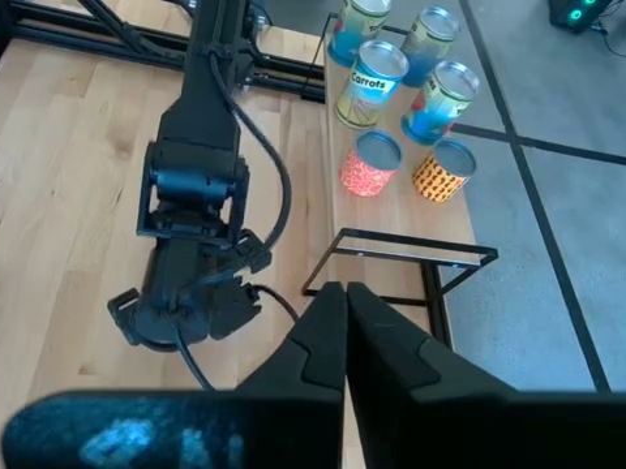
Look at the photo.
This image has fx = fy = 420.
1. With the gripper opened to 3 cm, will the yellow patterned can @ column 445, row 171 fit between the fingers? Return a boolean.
False
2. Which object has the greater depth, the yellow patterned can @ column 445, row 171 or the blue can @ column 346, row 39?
blue can
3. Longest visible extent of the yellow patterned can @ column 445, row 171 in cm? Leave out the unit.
8.4
